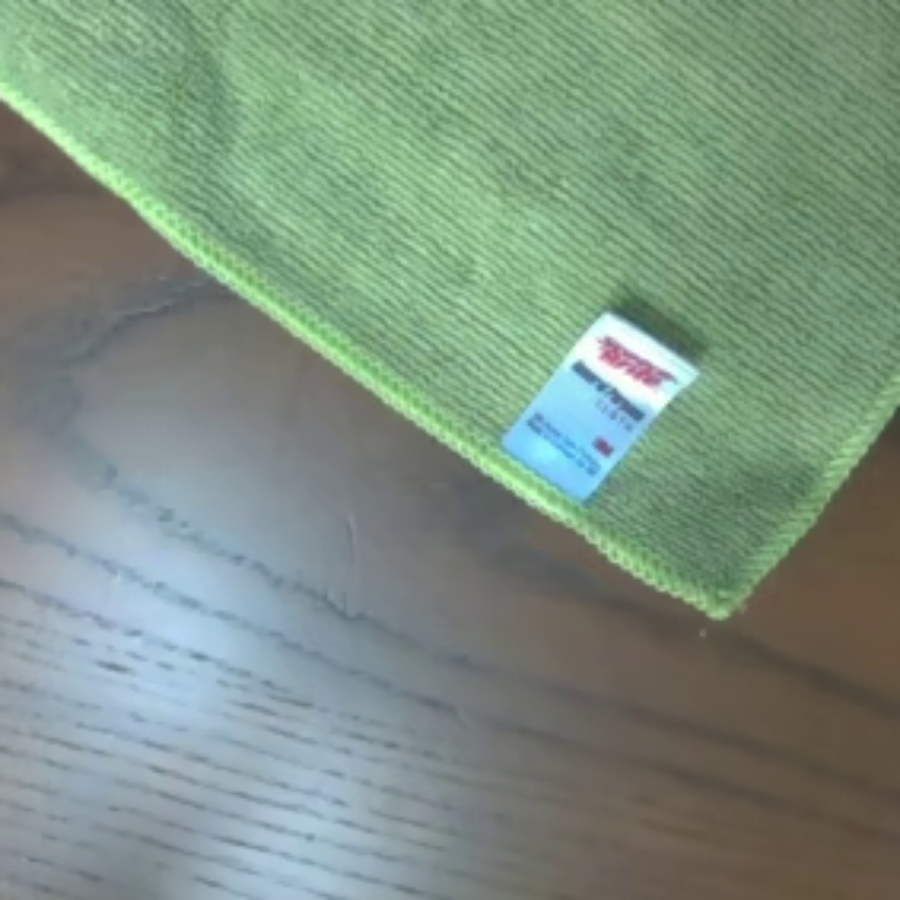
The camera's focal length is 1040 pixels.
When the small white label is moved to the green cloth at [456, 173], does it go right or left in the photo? Left.
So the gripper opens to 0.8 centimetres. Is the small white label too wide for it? Yep.
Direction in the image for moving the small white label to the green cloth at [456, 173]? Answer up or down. Up.
